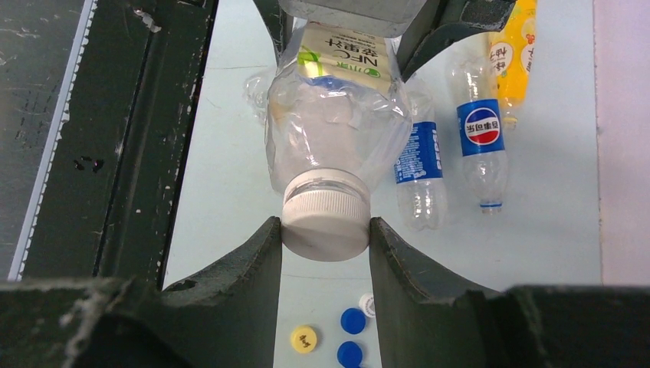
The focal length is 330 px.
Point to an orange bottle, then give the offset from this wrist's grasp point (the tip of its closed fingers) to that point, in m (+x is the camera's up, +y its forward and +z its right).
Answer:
(516, 54), offset (0.216, 0.348, 0.287)

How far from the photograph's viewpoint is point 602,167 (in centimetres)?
62.5

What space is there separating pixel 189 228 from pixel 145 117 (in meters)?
0.135

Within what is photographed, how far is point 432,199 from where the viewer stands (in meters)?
0.427

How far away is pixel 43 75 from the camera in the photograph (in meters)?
0.341

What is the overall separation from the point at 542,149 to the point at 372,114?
0.538 metres

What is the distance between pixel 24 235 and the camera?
320 mm

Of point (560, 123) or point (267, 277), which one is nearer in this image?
point (267, 277)

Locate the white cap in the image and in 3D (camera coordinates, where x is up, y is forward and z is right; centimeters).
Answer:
(325, 218), at (-1.4, 13.7, -0.1)

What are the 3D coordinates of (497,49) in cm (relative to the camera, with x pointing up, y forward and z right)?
(21.3, 51.6, 26.7)

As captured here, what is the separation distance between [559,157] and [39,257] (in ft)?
2.481

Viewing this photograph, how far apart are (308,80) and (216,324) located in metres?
0.130

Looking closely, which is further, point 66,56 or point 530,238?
point 530,238

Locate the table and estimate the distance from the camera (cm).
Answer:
[231, 176], 39.5 cm

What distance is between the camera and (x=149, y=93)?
1.228ft

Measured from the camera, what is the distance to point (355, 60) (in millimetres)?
179

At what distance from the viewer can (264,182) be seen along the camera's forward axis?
40.7 centimetres

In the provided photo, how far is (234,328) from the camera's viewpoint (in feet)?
0.239

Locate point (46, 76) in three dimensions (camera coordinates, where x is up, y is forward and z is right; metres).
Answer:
(0.113, 0.342, -0.295)

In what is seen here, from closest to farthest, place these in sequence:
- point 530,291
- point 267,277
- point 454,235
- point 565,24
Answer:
point 530,291
point 267,277
point 454,235
point 565,24

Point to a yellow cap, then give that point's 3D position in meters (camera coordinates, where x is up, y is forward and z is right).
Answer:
[304,337], at (-0.181, 0.389, -0.027)
